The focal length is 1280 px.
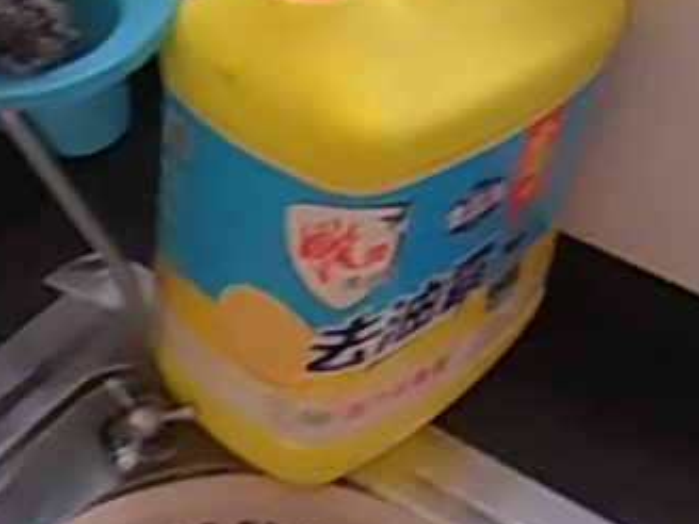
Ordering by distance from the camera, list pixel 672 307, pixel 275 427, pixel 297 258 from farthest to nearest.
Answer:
pixel 672 307 → pixel 275 427 → pixel 297 258

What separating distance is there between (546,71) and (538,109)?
0.017m

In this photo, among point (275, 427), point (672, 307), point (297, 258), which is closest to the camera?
point (297, 258)

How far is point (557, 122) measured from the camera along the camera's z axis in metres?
0.550

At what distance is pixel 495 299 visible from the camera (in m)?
0.605

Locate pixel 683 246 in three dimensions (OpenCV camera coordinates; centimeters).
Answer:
(20.5, -1.0, 79.8)

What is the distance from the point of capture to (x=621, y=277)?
27.53 inches

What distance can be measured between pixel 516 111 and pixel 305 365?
13.9cm

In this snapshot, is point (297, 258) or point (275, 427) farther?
point (275, 427)

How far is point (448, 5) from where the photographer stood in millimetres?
488

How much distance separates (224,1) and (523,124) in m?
0.138

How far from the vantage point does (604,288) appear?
700mm

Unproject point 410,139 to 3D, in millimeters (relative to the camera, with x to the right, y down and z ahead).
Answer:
(23, -46, 480)

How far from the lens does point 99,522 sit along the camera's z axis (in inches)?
23.20

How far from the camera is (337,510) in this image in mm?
622

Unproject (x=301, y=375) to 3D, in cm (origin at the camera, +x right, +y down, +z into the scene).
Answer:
(-2.1, 4.9, 55.1)

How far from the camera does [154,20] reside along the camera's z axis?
49.4cm

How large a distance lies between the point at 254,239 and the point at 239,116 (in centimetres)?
5.7

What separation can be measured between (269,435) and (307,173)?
14.9 cm

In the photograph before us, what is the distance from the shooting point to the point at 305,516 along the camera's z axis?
62.6cm

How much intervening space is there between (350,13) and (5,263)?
36.4cm
